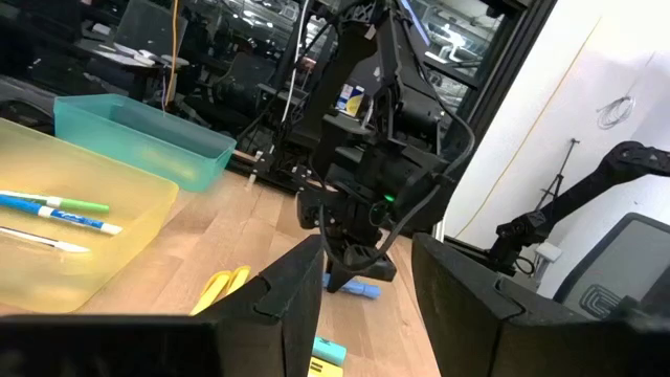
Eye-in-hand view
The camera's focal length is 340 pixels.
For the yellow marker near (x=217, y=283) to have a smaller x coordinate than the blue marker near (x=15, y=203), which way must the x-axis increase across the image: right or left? Left.
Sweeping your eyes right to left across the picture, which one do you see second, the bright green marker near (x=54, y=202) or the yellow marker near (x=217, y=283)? The bright green marker.
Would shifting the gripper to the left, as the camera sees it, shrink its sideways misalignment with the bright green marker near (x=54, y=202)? Yes.
